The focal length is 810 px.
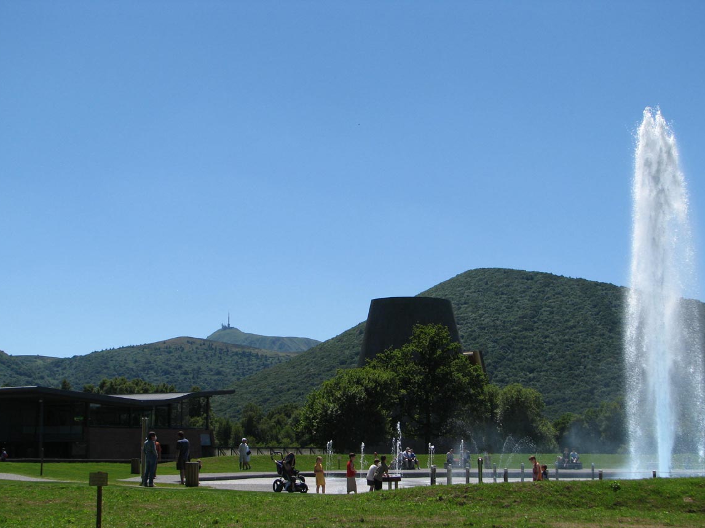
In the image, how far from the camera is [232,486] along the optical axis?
2630 cm

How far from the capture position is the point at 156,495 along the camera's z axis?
1920cm

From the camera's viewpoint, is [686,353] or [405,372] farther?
[405,372]

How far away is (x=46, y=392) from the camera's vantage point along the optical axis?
153ft

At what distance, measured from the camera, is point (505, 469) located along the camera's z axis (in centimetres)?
2417

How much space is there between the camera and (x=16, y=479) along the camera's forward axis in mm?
25337

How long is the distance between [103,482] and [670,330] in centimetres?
2517

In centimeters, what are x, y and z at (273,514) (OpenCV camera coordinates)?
(-156, 492, 1593)

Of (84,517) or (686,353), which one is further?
(686,353)

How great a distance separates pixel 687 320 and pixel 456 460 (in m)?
14.5

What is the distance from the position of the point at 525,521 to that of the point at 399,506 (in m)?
3.22

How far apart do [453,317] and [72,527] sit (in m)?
51.0

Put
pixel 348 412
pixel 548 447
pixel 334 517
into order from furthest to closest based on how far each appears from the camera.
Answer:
1. pixel 548 447
2. pixel 348 412
3. pixel 334 517

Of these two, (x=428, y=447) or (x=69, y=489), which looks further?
(x=428, y=447)

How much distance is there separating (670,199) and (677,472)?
11.8 metres

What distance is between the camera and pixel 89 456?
4991 cm

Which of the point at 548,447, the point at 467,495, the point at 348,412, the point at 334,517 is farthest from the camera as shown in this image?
the point at 548,447

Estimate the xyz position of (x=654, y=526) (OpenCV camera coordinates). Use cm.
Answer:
(553, 481, 1474)

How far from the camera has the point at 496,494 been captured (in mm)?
18201

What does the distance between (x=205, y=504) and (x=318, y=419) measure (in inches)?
1286

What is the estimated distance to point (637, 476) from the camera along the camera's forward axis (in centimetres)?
2987

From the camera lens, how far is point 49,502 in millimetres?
17950

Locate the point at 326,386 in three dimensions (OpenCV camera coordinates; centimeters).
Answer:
(-166, 772, 5100)
